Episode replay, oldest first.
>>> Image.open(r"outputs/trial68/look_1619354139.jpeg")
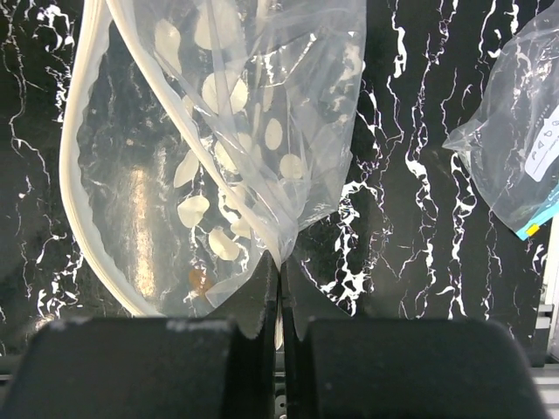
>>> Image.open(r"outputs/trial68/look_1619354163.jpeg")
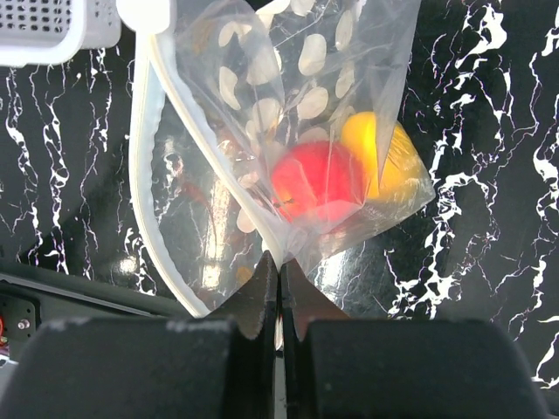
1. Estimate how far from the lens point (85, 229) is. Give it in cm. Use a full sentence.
Relative to the camera, point (85, 229) sits at a depth of 44 cm.
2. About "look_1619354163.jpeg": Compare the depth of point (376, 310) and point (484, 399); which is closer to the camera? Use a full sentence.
When point (376, 310) and point (484, 399) are compared by distance to the camera, the closer is point (484, 399).
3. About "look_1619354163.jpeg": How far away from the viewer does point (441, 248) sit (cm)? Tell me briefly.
In camera coordinates, point (441, 248) has a depth of 36 cm.
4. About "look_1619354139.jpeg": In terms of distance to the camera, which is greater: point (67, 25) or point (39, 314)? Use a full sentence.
Given point (67, 25) and point (39, 314), the farther one from the lens is point (39, 314).
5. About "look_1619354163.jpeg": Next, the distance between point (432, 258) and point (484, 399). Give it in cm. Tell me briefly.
Point (432, 258) and point (484, 399) are 37 cm apart.
